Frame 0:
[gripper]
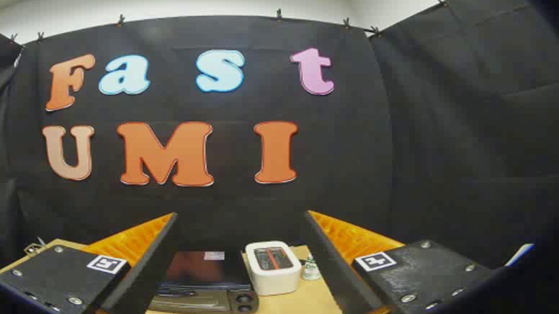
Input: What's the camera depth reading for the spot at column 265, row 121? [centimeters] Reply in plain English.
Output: The spot at column 265, row 121 is at a depth of 91.3 centimetres.
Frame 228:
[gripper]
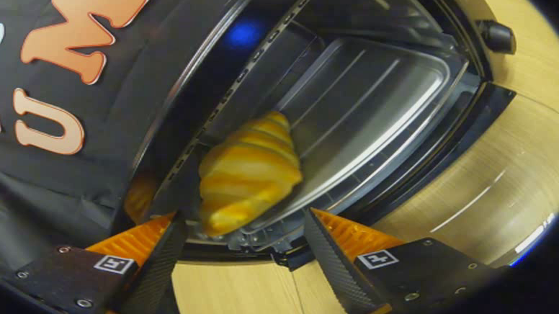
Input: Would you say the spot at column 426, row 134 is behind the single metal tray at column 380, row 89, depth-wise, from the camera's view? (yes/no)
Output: No
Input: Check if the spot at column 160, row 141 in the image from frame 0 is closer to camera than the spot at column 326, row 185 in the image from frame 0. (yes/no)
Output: Yes
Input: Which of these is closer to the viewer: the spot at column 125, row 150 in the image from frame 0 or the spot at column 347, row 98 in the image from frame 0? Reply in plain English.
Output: The nearer to the camera, of the spot at column 125, row 150 in the image from frame 0 and the spot at column 347, row 98 in the image from frame 0, is the spot at column 125, row 150 in the image from frame 0.
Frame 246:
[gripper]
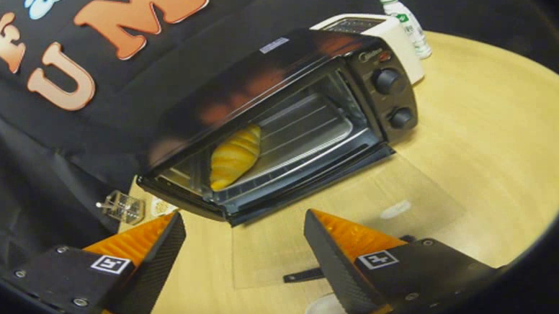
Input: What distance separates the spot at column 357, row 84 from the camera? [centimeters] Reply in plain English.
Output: Along the camera's viewing axis, the spot at column 357, row 84 is 22.0 centimetres out.
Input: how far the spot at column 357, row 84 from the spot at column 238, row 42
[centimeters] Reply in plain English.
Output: A string stretched from the spot at column 357, row 84 to the spot at column 238, row 42 would measure 60.6 centimetres.
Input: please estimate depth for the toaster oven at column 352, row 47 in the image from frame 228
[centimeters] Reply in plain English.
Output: The toaster oven at column 352, row 47 in the image from frame 228 sits 21.2 centimetres from the camera.
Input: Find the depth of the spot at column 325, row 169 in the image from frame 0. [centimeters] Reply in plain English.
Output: The spot at column 325, row 169 in the image from frame 0 lies at roughly 98.8 centimetres from the camera.
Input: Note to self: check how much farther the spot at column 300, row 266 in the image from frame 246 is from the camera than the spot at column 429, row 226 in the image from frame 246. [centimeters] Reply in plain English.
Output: The distance from the camera to the spot at column 300, row 266 in the image from frame 246 minus the distance to the spot at column 429, row 226 in the image from frame 246 comes out to 5.9 centimetres.
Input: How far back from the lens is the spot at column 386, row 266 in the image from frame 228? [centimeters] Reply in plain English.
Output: The camera's distance to the spot at column 386, row 266 in the image from frame 228 comes out to 7.7 centimetres.
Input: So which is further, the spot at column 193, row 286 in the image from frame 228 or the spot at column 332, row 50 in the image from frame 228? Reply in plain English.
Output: In terms of distance to the camera, between the spot at column 193, row 286 in the image from frame 228 and the spot at column 332, row 50 in the image from frame 228 the larger belongs to the spot at column 193, row 286 in the image from frame 228.
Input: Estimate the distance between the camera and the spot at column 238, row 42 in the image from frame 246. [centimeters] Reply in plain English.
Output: The camera is separated from the spot at column 238, row 42 in the image from frame 246 by 67.4 centimetres.
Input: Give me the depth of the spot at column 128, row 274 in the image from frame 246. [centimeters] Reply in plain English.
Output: Looking through the camera, the spot at column 128, row 274 in the image from frame 246 is about 6.8 centimetres away.
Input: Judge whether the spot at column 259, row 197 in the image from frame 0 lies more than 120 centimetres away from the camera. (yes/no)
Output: No
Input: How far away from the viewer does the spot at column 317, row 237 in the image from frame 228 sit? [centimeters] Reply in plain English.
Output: From where the picture was taken, the spot at column 317, row 237 in the image from frame 228 is about 12.9 centimetres away.
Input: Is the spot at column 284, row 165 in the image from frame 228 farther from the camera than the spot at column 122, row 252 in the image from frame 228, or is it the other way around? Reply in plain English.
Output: Depth comparison of the spot at column 284, row 165 in the image from frame 228 and the spot at column 122, row 252 in the image from frame 228: the farther is the spot at column 284, row 165 in the image from frame 228.
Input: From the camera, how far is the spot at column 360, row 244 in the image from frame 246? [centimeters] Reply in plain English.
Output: As far as I can tell, the spot at column 360, row 244 in the image from frame 246 is 10.6 centimetres from the camera.
